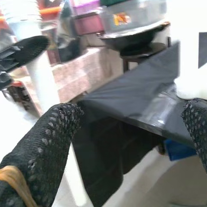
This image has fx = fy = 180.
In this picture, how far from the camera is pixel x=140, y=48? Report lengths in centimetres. about 93.7 cm
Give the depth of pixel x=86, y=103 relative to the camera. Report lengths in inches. about 19.0 in
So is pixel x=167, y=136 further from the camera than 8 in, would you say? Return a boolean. true
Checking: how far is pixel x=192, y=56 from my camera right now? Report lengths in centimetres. about 33.8 cm
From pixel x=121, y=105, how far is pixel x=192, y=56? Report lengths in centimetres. about 17.9 cm
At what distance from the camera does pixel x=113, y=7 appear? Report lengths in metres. about 0.890 m
